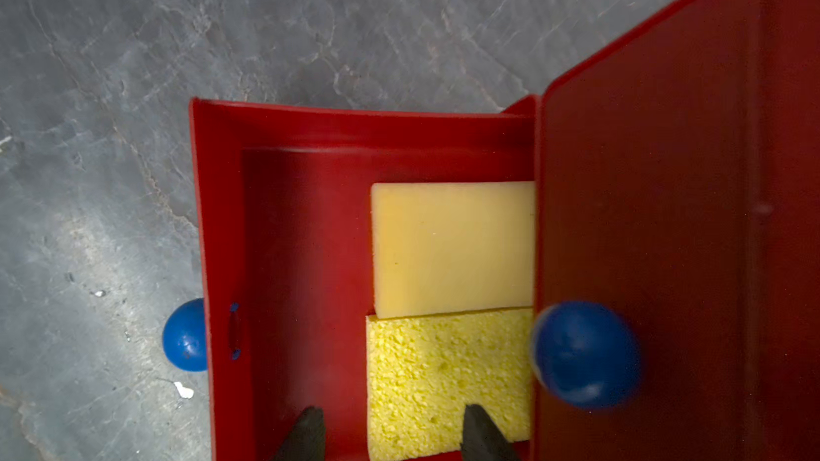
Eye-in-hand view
Determine the axial distance between the fingertips and the open drawer at pixel (288, 244).
0.107m
What is the projected distance from the fingertips to the sponge at pixel (441, 378) along the approach direction?
0.077m
Left or right: where is the sponge at pixel (441, 378) relative to the jaws?
right
Give the lateral move that would center the gripper on the open drawer at pixel (288, 244).
0.063m left
